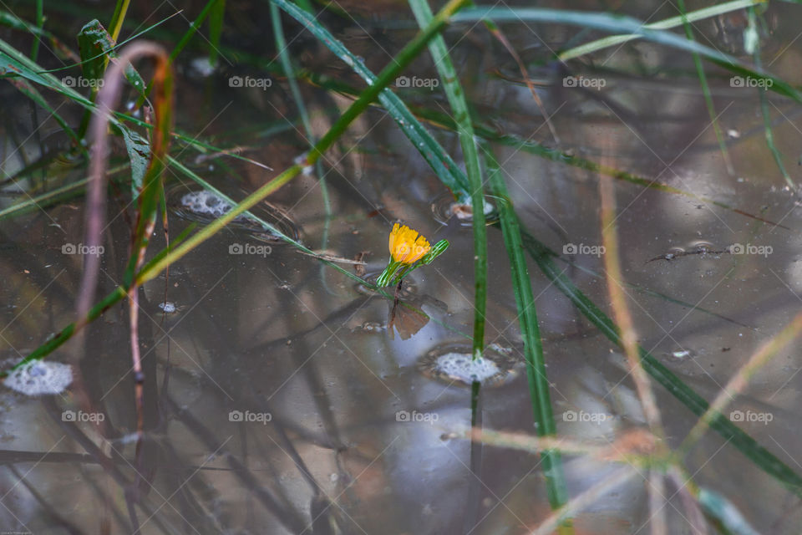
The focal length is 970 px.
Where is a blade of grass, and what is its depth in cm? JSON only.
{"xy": [528, 337], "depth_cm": 42.8}
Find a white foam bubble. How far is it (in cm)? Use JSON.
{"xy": [40, 378], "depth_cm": 45.1}
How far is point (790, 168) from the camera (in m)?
0.578
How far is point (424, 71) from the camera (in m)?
0.672
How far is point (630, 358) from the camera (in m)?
0.465
